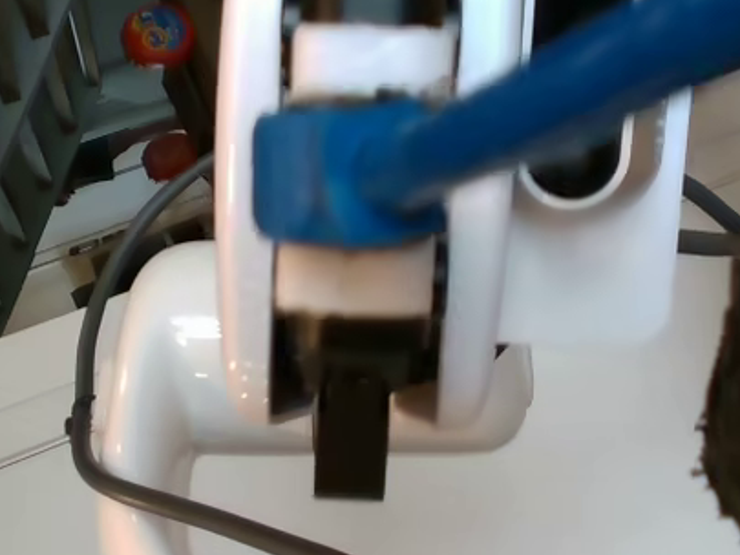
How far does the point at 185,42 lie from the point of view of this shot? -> Close to 397.5 centimetres.
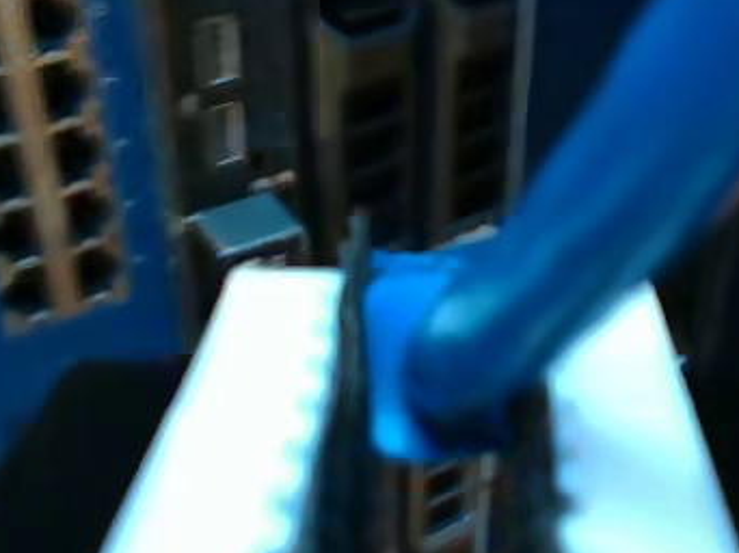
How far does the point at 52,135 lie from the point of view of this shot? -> Close to 25.2 centimetres.
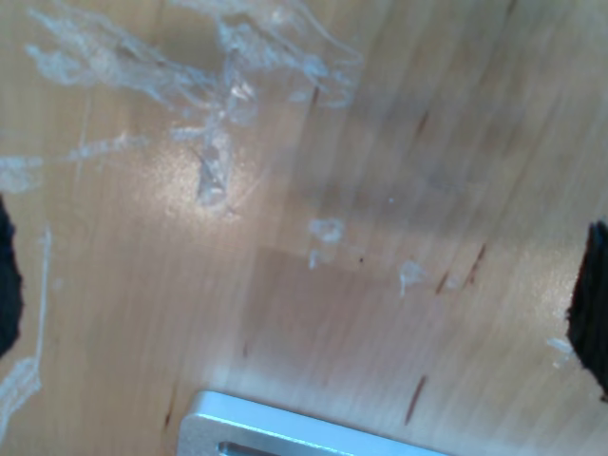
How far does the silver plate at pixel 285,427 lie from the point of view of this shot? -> Close to 14.1 centimetres.
